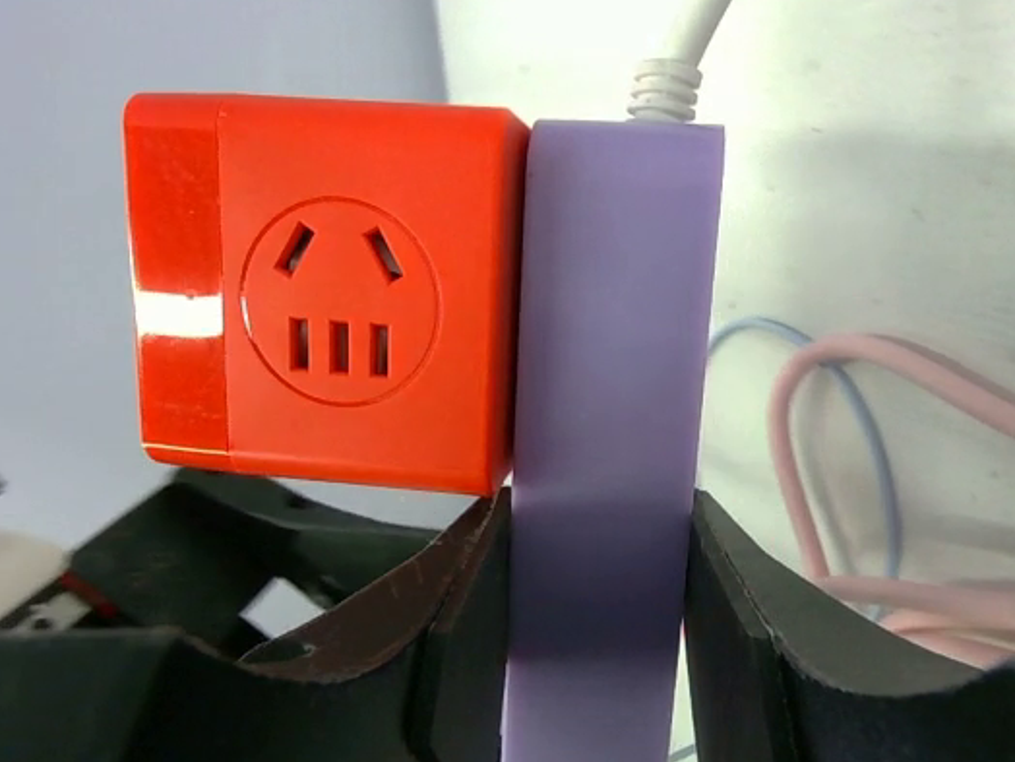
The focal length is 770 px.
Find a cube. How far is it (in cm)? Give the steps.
Pixel: (328, 297)
Edges: (133, 282), (514, 303)
Span in the image = √((514 - 133)² + (303 - 282)²) = 382 px
True span ≈ 5.8 cm
Depth = focal length × true span / span in the image = 770 × 5.8 / 382 = 11.7 cm
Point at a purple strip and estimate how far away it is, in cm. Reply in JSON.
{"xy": [609, 427], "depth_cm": 12.3}
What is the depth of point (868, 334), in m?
0.22
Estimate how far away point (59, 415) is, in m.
0.56
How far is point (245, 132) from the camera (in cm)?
10.9
